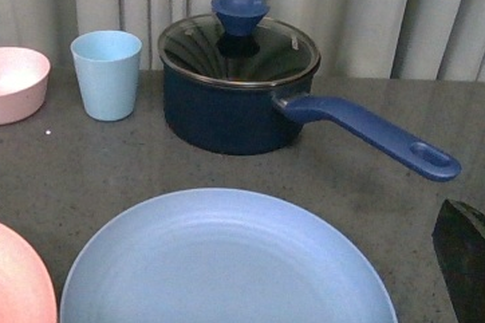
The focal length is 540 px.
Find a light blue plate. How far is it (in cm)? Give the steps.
Pixel: (213, 298)
Opposite edges: (62, 300), (389, 300)
Size in the image = 389 - 62 = 327 px
Real size ≈ 21.9 cm
Distance from the camera = focal length * real size / size in the image = 540 * 21.9 / 327 = 36.2 cm
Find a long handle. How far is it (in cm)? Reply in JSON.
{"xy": [430, 162], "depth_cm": 37.6}
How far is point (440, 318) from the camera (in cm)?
38.3
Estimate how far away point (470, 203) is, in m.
0.490
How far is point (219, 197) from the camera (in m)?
0.454
